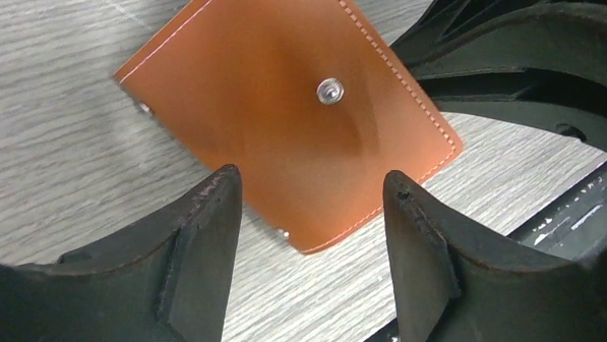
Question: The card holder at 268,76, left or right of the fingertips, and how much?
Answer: 1.4cm to the left

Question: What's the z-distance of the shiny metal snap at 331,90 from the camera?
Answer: 15.1cm

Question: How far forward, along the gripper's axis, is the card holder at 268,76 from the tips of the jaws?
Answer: 2.4cm

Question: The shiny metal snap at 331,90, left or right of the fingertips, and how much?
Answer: 0.7cm to the right

